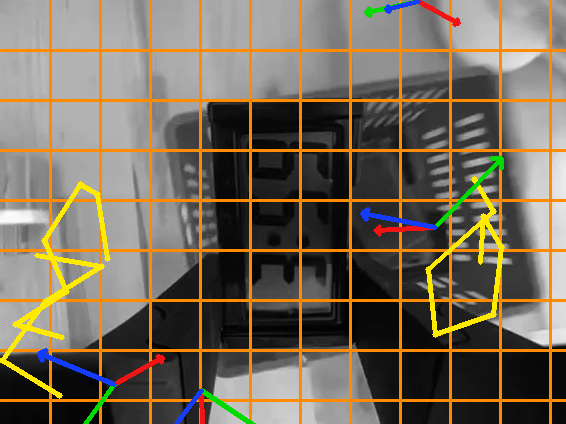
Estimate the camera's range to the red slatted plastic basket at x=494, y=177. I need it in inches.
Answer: about 7.5 in
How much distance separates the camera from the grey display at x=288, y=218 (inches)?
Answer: about 3.8 in
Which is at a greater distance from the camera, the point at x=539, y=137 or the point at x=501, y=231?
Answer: the point at x=539, y=137
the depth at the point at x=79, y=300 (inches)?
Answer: about 8.2 in
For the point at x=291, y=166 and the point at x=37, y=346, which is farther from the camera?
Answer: the point at x=37, y=346
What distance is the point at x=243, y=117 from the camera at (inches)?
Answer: about 3.5 in
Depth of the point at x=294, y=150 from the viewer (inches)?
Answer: about 3.6 in
